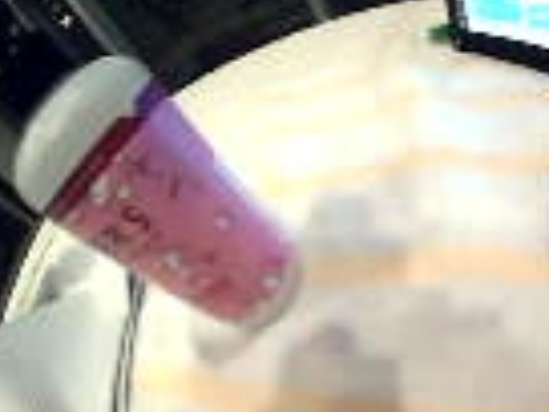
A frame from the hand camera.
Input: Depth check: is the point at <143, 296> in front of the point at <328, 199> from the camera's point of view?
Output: No
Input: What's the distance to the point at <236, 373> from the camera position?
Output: 137 millimetres
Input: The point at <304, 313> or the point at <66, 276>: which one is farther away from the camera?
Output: The point at <66, 276>
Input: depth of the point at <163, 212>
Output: 103 millimetres
